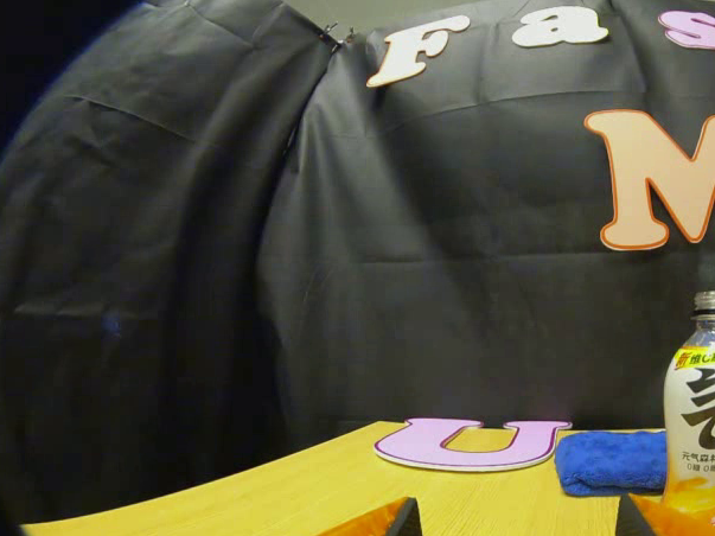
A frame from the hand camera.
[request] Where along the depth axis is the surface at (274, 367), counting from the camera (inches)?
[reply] I'd estimate 38.7 in.
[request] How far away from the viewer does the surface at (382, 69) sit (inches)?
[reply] It's about 44.3 in away.
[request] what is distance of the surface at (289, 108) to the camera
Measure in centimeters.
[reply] Somewhere near 112.3 cm.
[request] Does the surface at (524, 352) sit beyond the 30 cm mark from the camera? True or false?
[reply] true
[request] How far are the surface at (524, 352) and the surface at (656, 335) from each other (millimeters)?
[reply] It comes to 269 mm.
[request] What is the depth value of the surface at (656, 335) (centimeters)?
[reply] Depth: 52.2 cm.
